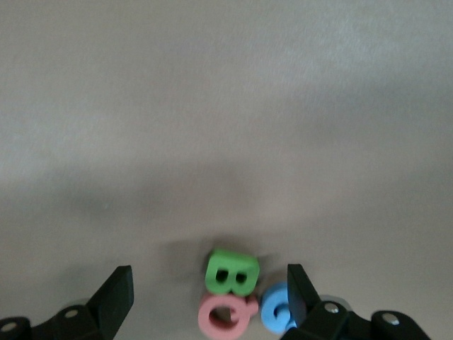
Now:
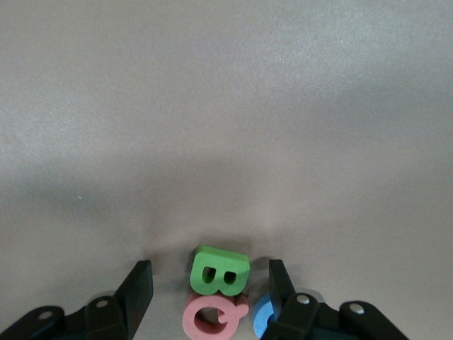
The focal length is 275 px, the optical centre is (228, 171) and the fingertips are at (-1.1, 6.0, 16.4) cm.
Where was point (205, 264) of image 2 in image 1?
[218, 266]
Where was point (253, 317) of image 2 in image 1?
[260, 310]
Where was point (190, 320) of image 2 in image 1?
[205, 318]
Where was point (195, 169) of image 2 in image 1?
[202, 173]
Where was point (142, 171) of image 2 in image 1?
[152, 176]
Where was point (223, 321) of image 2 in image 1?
[235, 319]
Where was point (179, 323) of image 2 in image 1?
[194, 321]
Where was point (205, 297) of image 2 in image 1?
[218, 297]
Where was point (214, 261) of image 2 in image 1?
[227, 263]
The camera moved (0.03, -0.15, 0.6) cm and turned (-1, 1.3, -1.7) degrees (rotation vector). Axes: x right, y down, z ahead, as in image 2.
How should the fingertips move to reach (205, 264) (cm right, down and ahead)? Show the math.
Match in image 1: (218, 266)
Lens distortion: small
Without the rotation = (218, 266) rotated by (1, -1.3, 1.7) degrees = (209, 260)
Disparity in x = 209 - 205 = 4 px, too small to triangulate
Depth by eye ≈ 14.8 cm
Right of the camera = (x - centre x) · depth / focal length = (205 - 228) · 14.8 / 275 = -1.2 cm
Down from the camera = (y - centre y) · depth / focal length = (264 - 171) · 14.8 / 275 = 5.0 cm
Offset = (right, down, depth) - fingertips = (-1.2, 5.0, 14.8) - (-1.1, 6.0, 16.4) = (-0.1, -1.0, -1.6) cm
Between the fingers? maybe
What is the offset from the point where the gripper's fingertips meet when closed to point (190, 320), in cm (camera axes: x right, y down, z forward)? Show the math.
Match in image 1: (205, 318)
Lens distortion: small
Without the rotation = (205, 318) rotated by (1, -1.3, 1.7) degrees = (195, 311)
Disparity in y = 311 - 320 = -9 px, too small to triangulate
Depth by eye ≈ 15.3 cm
Right of the camera = (x - centre x) · depth / focal length = (190 - 228) · 15.3 / 275 = -2.1 cm
Down from the camera = (y - centre y) · depth / focal length = (320 - 171) · 15.3 / 275 = 8.3 cm
Offset = (right, down, depth) - fingertips = (-2.1, 8.3, 15.3) - (-1.1, 6.0, 16.4) = (-1.0, 2.3, -1.1) cm
Between the fingers? no
